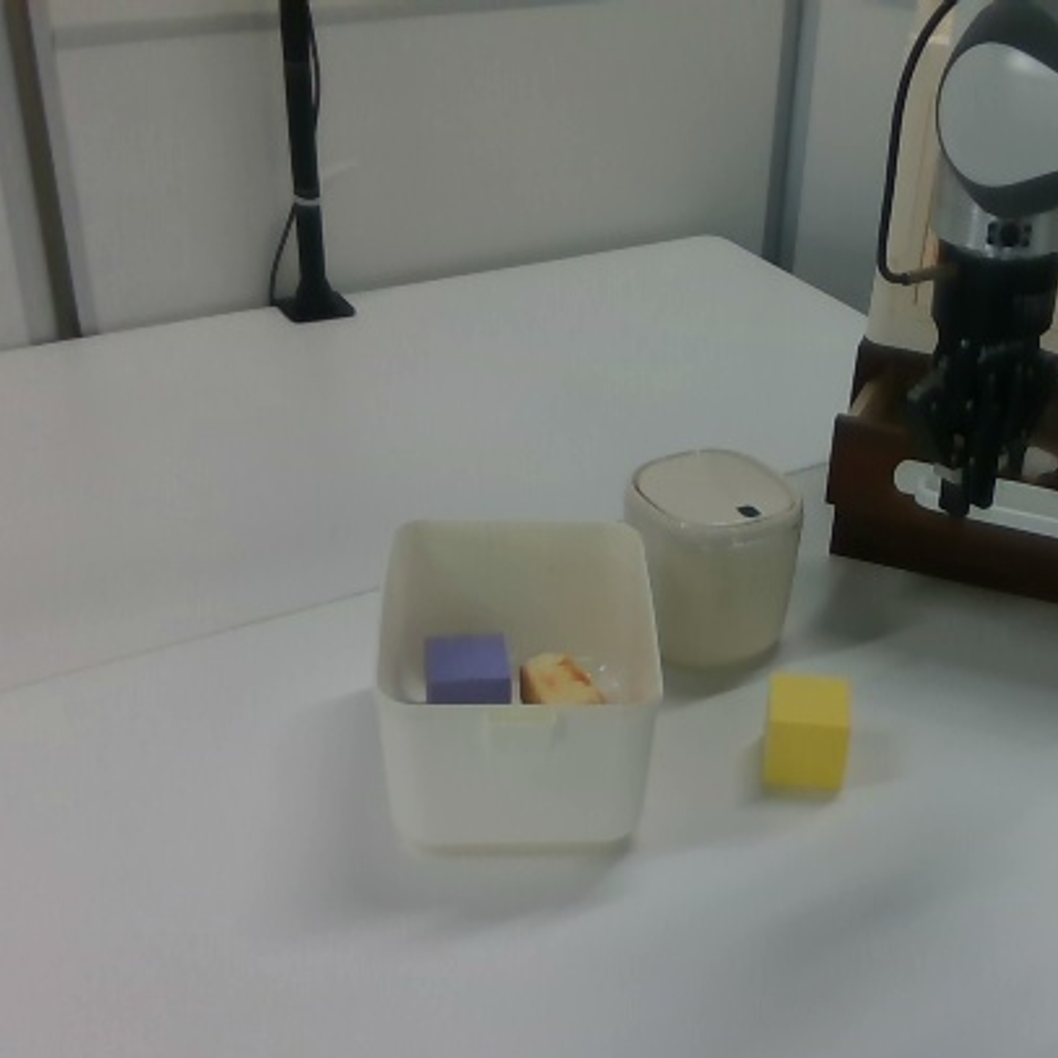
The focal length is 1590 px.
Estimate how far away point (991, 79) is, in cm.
74.5
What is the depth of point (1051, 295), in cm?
93.2
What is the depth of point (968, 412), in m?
0.974
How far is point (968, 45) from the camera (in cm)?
76.0
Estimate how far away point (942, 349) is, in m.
0.952
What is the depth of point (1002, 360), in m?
0.970
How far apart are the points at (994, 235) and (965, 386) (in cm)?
9.9
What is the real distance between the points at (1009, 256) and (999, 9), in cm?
17.9
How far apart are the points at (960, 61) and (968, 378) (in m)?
0.233
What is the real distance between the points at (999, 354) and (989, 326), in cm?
4.1
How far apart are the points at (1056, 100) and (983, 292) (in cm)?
19.7
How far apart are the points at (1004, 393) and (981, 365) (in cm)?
3.6
